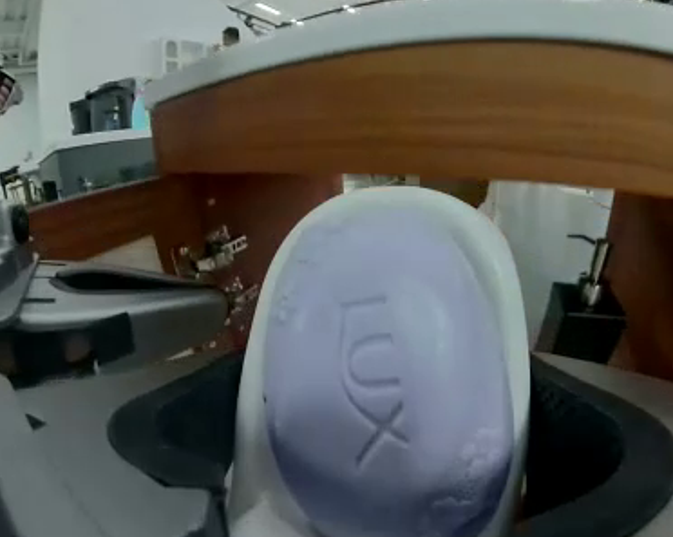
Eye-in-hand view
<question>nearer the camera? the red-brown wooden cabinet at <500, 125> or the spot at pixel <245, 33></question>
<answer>The red-brown wooden cabinet at <500, 125>.</answer>
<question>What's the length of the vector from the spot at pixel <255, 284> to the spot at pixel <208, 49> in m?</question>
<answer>About 4.53 metres.</answer>
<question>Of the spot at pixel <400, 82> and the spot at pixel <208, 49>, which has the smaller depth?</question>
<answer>The spot at pixel <400, 82>.</answer>
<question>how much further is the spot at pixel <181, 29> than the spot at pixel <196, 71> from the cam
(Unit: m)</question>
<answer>About 2.55 metres.</answer>
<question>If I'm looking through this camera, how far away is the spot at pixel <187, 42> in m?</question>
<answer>About 2.82 metres.</answer>
